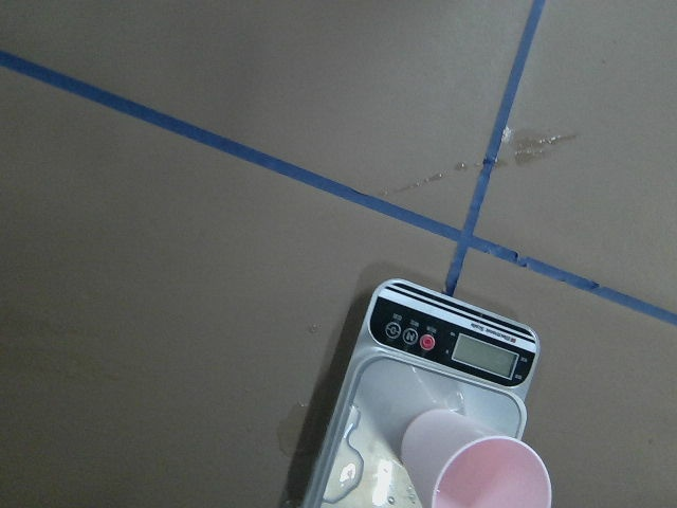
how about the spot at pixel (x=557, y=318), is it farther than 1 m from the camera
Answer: no
